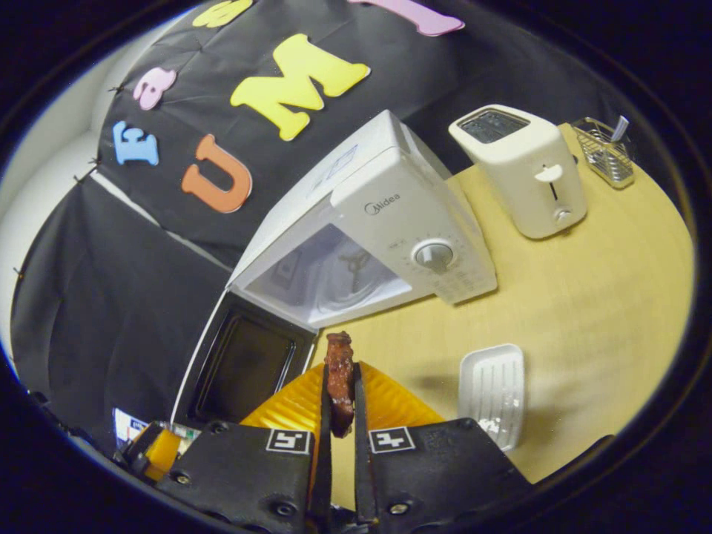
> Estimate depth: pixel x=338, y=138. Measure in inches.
22.4
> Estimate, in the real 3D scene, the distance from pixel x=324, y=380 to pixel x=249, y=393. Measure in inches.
14.4
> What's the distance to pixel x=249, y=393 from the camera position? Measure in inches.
14.0
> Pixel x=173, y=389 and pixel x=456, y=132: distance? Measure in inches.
64.2
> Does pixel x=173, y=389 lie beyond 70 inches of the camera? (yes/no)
No
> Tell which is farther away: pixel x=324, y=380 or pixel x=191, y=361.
pixel x=191, y=361
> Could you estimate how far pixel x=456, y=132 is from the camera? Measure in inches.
12.5
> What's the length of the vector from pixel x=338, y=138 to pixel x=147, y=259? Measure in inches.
37.0
